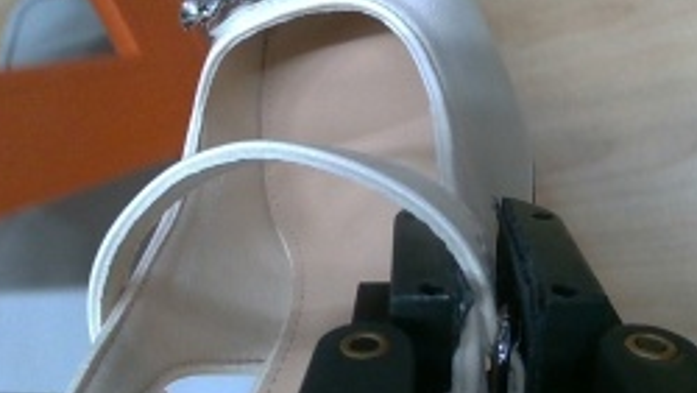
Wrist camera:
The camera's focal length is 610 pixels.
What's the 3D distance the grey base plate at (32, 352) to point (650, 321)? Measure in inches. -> 11.5 inches
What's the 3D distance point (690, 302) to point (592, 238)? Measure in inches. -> 1.5 inches
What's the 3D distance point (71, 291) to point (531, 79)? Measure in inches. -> 9.7 inches
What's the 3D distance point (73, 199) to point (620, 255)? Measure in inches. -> 10.9 inches
